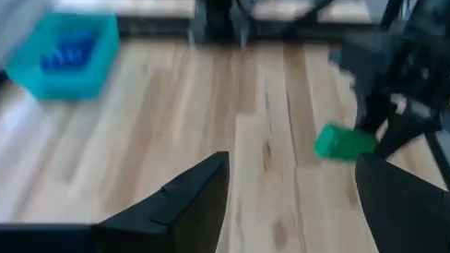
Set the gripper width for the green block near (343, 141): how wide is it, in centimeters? 3.3 cm.
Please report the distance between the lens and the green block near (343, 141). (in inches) 11.8 in.
